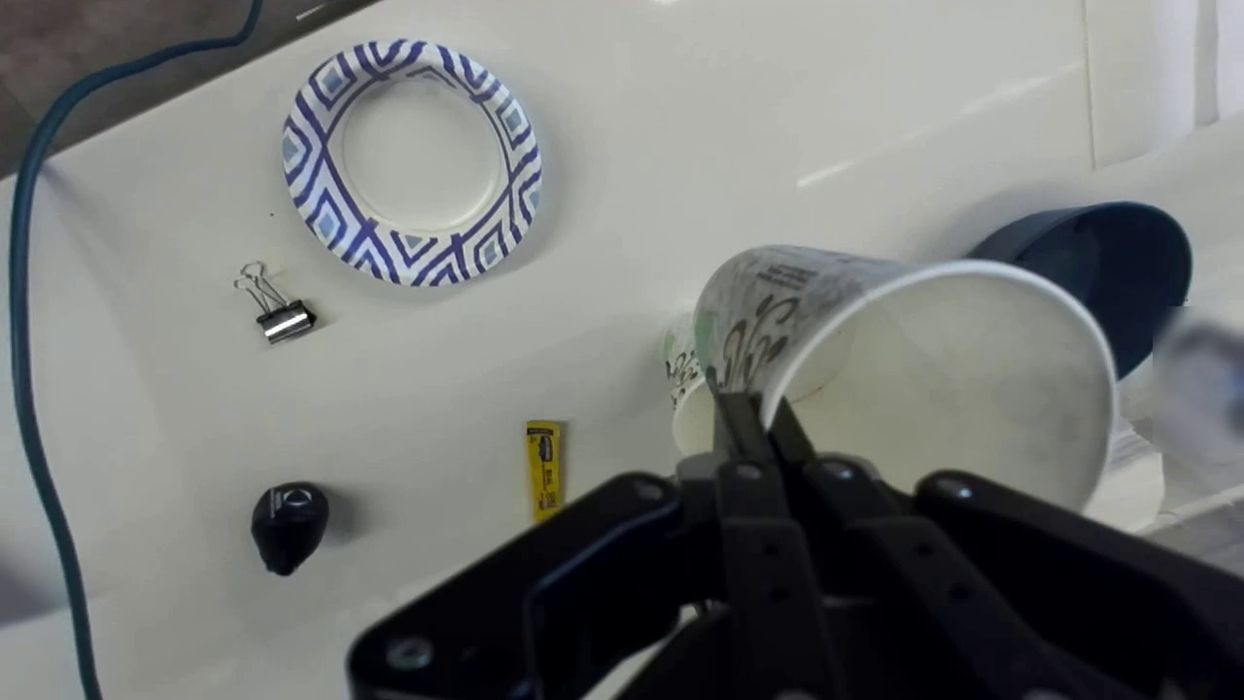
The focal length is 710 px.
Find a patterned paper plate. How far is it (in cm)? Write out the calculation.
Position in the image: (408, 144)
Edges: (364, 270), (459, 55)
Size in the image = sqrt((459 - 364)^2 + (270 - 55)^2) = 235 px
Physical size: about 14.9 cm
Depth = focal length * physical size / size in the image = 710 * 14.9 / 235 = 45.0 cm
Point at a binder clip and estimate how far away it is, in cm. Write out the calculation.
Position in the image: (287, 319)
Edges: (240, 275), (298, 335)
Size in the image = sqrt((298 - 240)^2 + (335 - 275)^2) = 83 px
Physical size: about 5.5 cm
Depth = focal length * physical size / size in the image = 710 * 5.5 / 83 = 47.0 cm
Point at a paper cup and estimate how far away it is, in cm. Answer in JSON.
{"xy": [939, 366], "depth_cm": 22.9}
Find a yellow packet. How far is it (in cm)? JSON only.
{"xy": [541, 429], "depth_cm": 58.8}
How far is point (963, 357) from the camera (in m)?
0.22
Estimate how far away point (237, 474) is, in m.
0.57
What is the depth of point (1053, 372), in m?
0.19
